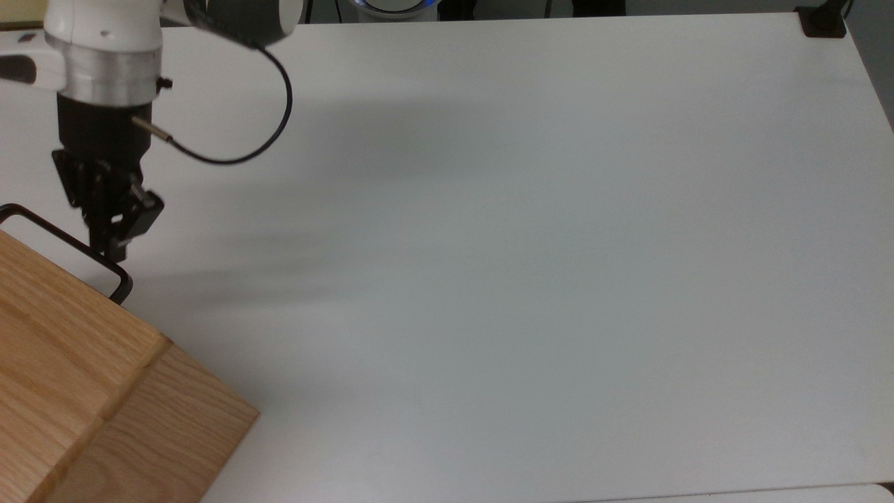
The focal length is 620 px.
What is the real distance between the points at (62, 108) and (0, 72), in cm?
4.9
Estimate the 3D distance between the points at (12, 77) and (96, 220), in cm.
16.2
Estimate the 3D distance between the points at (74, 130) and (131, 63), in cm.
8.2
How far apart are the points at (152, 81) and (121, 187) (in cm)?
10.3
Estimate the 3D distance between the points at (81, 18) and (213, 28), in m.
0.115
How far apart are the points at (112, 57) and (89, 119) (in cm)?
6.2
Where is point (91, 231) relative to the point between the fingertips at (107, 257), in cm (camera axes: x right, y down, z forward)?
-0.5, -2.6, -2.1
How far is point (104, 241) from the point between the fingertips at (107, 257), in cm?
3.5
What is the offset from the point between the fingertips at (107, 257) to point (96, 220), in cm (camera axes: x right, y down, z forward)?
0.1, -3.7, -2.0
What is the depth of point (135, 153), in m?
0.560
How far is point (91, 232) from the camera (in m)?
0.619
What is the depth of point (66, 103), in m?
0.527
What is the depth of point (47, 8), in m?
0.490
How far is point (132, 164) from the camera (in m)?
0.563
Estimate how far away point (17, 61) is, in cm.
49.1
